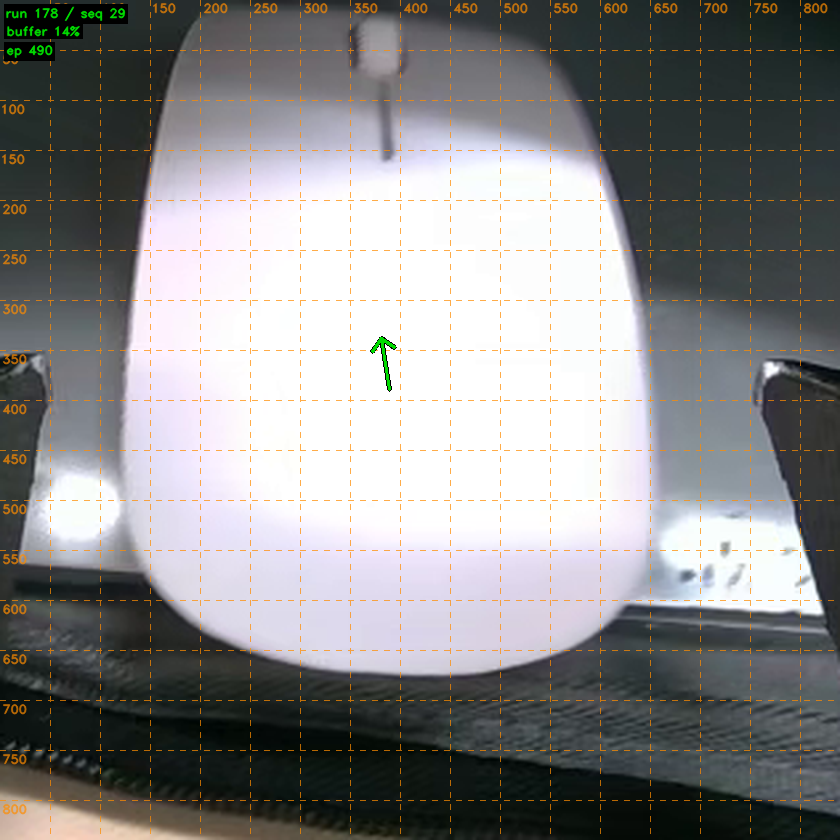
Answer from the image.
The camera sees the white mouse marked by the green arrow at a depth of 4 in.
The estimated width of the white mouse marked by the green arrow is 2 in.
